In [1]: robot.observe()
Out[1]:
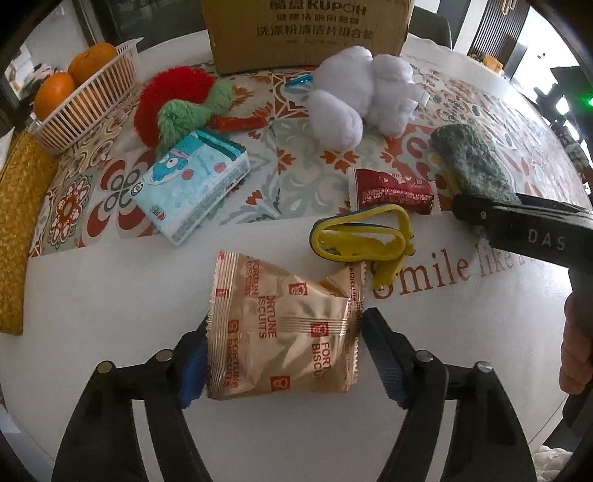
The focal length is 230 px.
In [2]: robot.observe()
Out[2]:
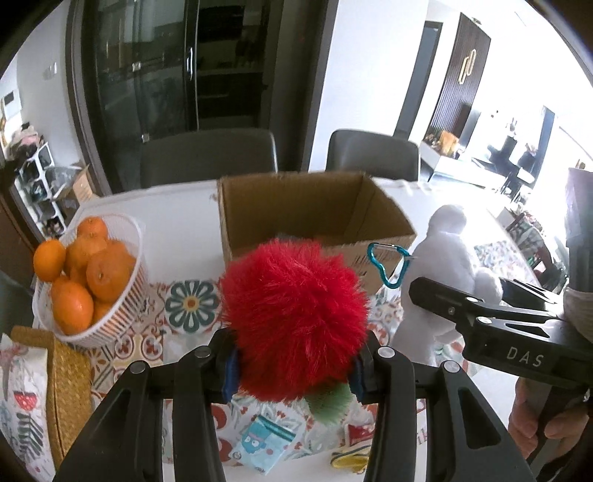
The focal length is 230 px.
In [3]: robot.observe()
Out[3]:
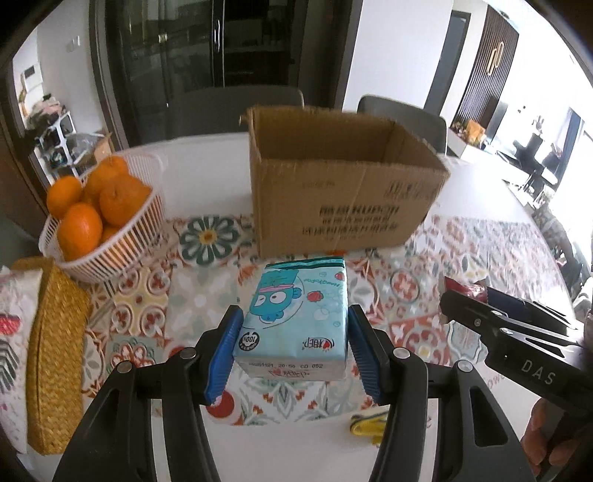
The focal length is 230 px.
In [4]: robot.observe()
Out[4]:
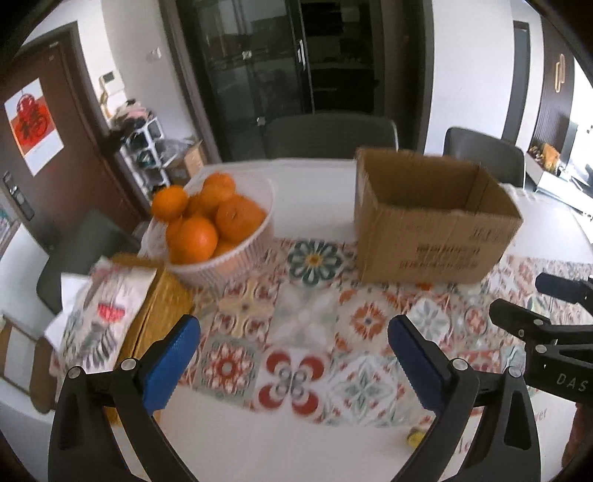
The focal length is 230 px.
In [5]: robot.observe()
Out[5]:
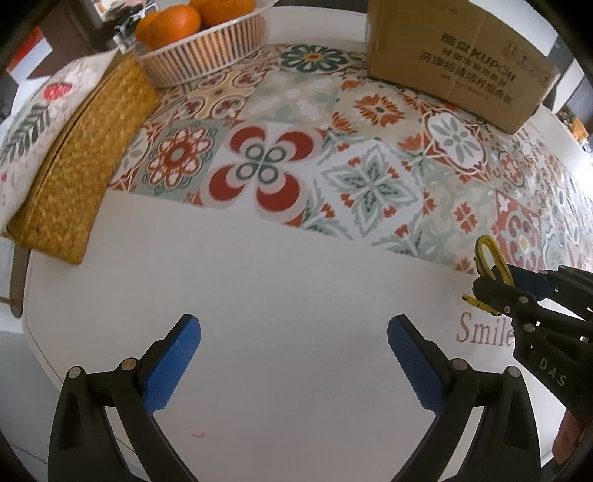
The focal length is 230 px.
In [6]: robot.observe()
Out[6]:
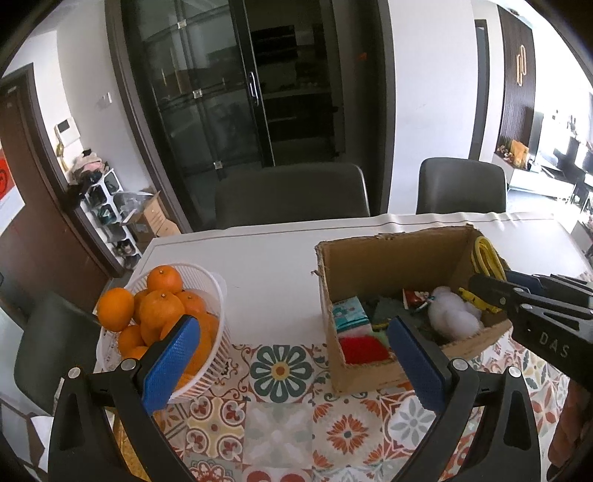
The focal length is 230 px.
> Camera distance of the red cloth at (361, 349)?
24.8 cm
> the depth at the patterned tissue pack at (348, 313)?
29.1 cm
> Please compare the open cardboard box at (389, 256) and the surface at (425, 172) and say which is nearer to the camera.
The open cardboard box at (389, 256)
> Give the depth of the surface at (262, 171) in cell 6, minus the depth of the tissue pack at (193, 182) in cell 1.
38.7 cm
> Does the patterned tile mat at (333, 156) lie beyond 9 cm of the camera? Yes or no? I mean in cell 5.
Yes
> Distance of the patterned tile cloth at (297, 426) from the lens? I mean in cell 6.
23.8 cm
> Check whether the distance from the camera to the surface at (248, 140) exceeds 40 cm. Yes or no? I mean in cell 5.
No
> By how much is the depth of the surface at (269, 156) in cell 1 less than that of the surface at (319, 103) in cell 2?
97.8 cm
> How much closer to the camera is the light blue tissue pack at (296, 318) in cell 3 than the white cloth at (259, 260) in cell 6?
36.4 cm
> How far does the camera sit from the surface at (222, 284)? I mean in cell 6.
42.8 cm
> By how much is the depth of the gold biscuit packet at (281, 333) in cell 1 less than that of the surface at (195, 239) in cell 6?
45.9 cm
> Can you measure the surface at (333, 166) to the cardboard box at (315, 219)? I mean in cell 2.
32.0 cm
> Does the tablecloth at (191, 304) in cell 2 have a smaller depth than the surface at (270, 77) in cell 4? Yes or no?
Yes
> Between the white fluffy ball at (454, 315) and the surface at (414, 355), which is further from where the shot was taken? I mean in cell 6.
The white fluffy ball at (454, 315)
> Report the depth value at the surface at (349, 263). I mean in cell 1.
11.9 cm
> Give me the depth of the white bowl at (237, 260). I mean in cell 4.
33.8 cm
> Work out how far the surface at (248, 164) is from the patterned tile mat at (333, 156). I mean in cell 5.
7.2 cm
